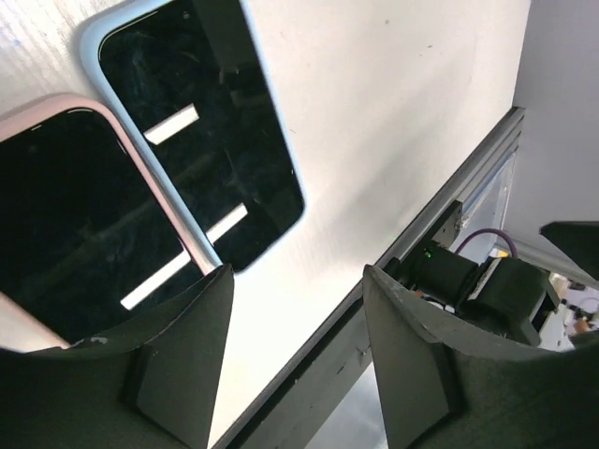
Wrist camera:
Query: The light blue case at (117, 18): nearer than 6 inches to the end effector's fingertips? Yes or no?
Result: Yes
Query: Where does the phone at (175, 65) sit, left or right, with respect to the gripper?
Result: Left
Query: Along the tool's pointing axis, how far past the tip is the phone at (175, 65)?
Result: 7.0 centimeters
